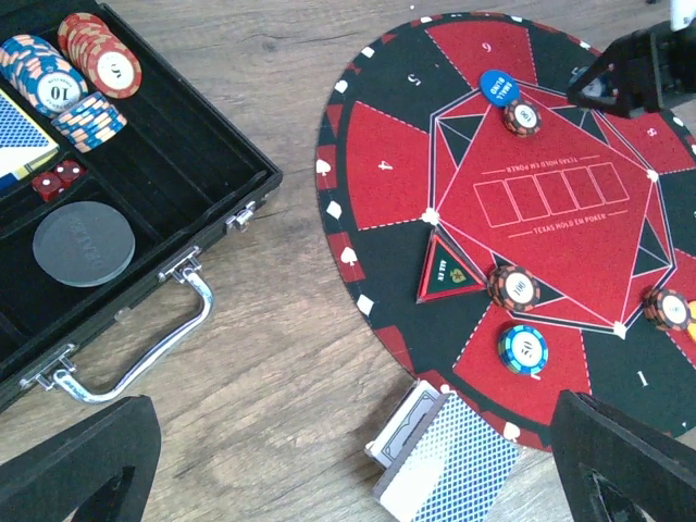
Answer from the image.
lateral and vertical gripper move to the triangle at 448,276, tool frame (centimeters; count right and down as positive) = [8.0, 8.9]
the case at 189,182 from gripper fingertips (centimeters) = 27.3
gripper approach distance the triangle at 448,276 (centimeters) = 25.1
